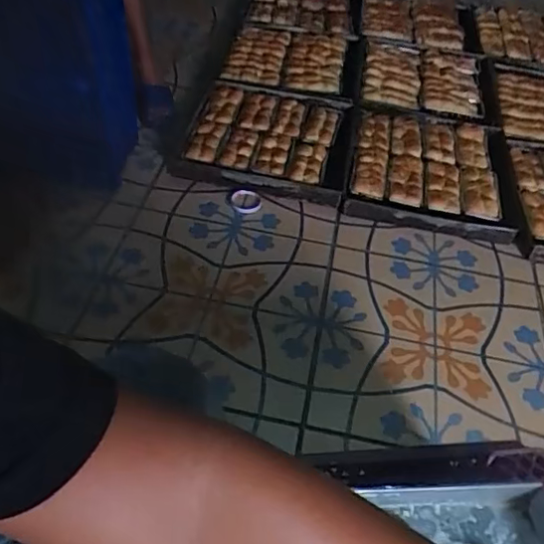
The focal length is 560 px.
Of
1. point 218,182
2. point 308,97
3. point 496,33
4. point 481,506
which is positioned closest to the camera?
point 481,506

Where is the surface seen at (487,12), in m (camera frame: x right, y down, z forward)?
(0.805, -0.969, 2.088)

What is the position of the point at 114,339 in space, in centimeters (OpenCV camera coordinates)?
(-33.1, 14.2, 117.9)

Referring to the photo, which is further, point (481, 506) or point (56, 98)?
point (56, 98)

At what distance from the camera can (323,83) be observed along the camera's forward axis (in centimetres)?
191.4

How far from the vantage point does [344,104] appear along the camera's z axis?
1748mm

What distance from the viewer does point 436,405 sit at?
1113 mm

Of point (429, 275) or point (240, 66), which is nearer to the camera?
point (429, 275)

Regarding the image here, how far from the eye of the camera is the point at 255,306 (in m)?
1.240

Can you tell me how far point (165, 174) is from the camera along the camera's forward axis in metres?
1.547

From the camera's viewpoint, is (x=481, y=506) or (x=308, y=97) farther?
(x=308, y=97)

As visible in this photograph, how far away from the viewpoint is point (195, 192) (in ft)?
4.928

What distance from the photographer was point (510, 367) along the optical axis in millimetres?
1188

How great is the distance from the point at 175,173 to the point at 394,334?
73.4 centimetres

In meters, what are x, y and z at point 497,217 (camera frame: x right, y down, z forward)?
(0.577, -0.140, 1.429)

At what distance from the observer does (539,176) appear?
1.538 m

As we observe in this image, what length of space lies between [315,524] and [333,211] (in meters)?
1.213

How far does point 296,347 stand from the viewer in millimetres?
1175

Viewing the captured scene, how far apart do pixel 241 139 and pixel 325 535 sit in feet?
4.639

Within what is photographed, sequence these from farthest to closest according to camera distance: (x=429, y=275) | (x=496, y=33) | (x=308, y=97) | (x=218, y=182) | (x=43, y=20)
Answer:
1. (x=496, y=33)
2. (x=308, y=97)
3. (x=218, y=182)
4. (x=429, y=275)
5. (x=43, y=20)

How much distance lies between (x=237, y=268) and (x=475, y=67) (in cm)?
115.3

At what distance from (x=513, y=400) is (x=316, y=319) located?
0.434 metres

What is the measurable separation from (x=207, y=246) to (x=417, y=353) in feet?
1.817
